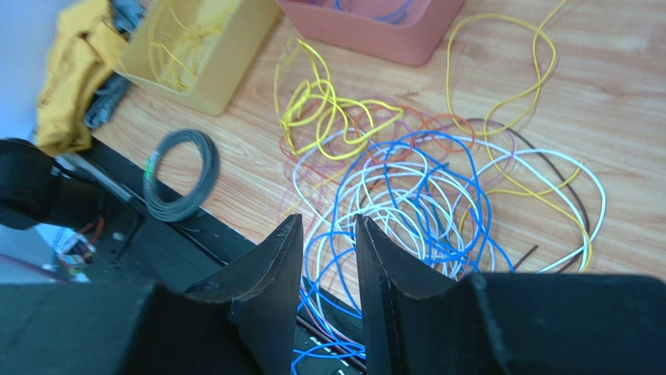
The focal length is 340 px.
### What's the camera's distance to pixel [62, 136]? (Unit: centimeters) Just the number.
52.5

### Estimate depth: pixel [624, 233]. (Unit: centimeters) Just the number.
23.0

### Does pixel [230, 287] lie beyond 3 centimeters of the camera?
yes

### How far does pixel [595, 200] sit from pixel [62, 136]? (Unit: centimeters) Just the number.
68.5

